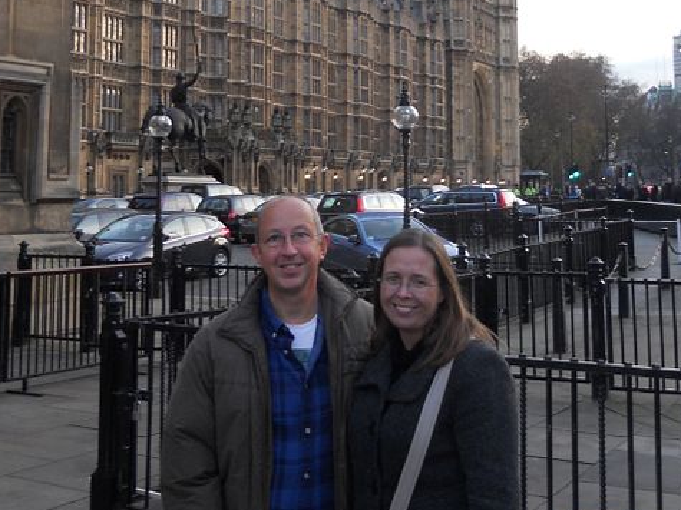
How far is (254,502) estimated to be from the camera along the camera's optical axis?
244 cm

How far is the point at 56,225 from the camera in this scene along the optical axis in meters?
12.0

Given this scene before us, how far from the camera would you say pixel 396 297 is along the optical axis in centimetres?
248

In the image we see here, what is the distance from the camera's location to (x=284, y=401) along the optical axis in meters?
2.49

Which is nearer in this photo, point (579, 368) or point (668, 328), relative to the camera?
point (579, 368)

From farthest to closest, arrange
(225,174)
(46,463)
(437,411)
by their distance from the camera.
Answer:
1. (225,174)
2. (46,463)
3. (437,411)

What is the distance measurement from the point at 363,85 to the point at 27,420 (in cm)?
7361

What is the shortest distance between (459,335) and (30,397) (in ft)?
22.8

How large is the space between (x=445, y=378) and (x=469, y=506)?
13.9 inches

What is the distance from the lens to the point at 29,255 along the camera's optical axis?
10.6 metres

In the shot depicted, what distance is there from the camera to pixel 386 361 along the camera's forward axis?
8.16 feet

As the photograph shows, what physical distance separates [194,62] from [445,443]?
55.8 metres

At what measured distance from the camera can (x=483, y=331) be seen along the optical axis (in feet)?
8.35

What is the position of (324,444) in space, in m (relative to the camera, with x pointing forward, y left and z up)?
(2.51, 0.05, -0.56)

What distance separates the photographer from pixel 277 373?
2.51 meters

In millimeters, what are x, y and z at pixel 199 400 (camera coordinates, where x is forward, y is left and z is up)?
(2501, 416, -431)

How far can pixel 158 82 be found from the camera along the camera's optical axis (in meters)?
52.5

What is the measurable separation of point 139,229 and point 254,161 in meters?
39.3

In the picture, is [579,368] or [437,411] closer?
[437,411]

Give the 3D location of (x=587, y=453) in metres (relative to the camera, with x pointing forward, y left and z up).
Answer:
(6.54, -1.90, -1.53)

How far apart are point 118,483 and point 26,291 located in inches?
204

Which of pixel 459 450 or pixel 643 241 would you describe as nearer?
pixel 459 450

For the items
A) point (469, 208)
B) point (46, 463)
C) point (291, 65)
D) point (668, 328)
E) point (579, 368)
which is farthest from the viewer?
point (291, 65)
